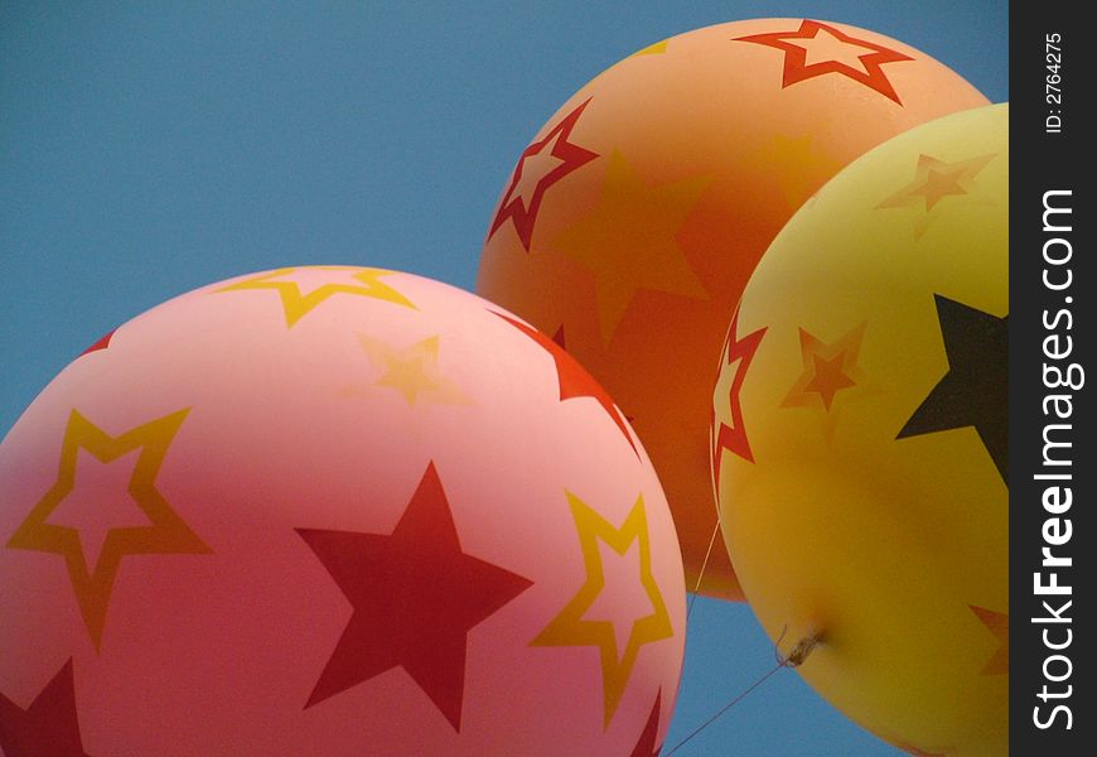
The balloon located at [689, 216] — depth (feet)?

4.0

